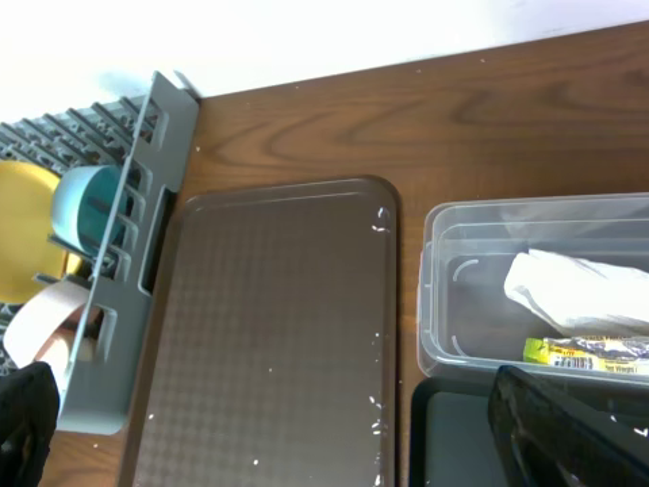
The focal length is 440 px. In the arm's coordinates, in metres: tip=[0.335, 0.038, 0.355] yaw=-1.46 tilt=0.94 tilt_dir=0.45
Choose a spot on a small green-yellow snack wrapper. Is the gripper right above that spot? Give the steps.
Small green-yellow snack wrapper: at (610, 355)
Spot straight below the gripper: (431, 437)
Gap right in the picture ≈ 0.143 m
Gap up in the picture ≈ 0.057 m
Picture right, in the arm's axes = (cos(yaw), sin(yaw)) = (cos(-1.46), sin(-1.46)) = (0.111, -0.994)
Picture up, in the arm's axes = (-sin(yaw), cos(yaw)) = (0.994, 0.111)
Move = gap right × picture right + gap up × picture up = 0.143 × (0.111, -0.994) + 0.057 × (0.994, 0.111) = (0.073, -0.136) m
New position = tip + move = (0.335, 0.038) + (0.073, -0.136) = (0.408, -0.098) m
Distance to move = √(0.073² + (-0.136)²) = 0.154 m
Lined up (within 0.02 m)? 0.154 ≥ 0.02, so no
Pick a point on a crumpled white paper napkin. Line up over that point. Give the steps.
Crumpled white paper napkin: at (596, 290)
Spot straight below the gripper: (431, 437)
Gap right in the picture ≈ 0.150 m
Gap up in the picture ≈ 0.111 m
Picture right, in the arm's axes = (cos(yaw), sin(yaw)) = (cos(-1.46), sin(-1.46)) = (0.111, -0.994)
Picture up, in the arm's axes = (-sin(yaw), cos(yaw)) = (0.994, 0.111)
Move = gap right × picture right + gap up × picture up = 0.150 × (0.111, -0.994) + 0.111 × (0.994, 0.111) = (0.127, -0.137) m
New position = tip + move = (0.335, 0.038) + (0.127, -0.137) = (0.462, -0.099) m
Distance to move = √(0.127² + (-0.137)²) = 0.187 m
Lined up to begin with (within 0.02 m)? 0.187 ≥ 0.02, so no
